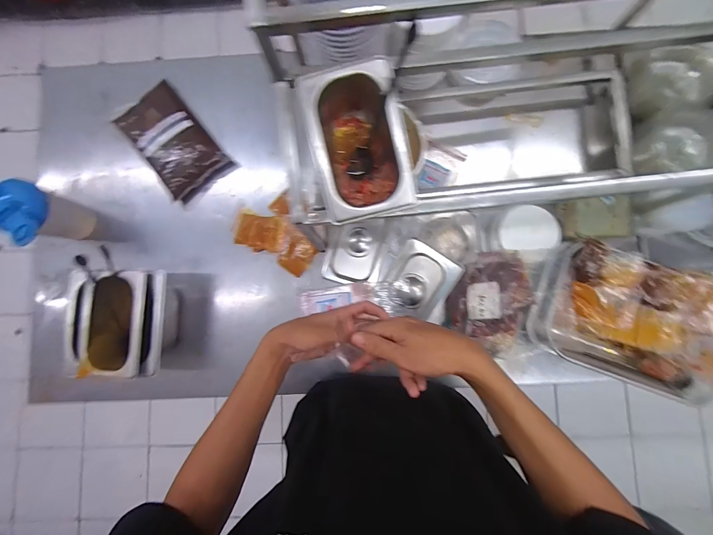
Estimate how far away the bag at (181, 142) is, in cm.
65.2
